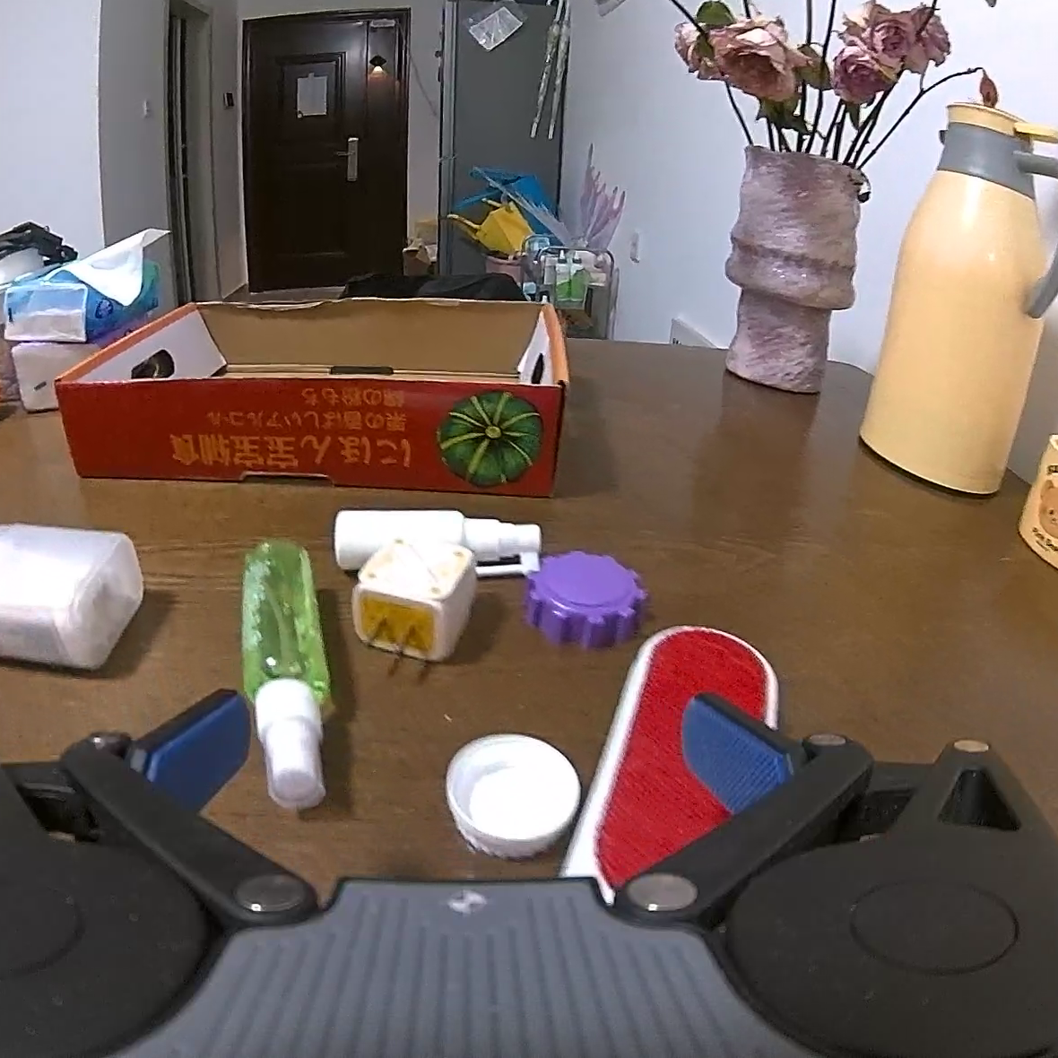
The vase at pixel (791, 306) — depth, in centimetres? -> 56.2 centimetres, roughly.
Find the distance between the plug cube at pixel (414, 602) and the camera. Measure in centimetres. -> It's about 25.7 centimetres away.
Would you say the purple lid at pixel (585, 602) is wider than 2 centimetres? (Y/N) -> Y
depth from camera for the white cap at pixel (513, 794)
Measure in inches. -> I'd estimate 7.8 inches.
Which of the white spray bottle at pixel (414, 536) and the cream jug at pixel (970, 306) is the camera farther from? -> The cream jug is more distant.
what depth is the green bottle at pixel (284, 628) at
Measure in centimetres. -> Approximately 24.3 centimetres.
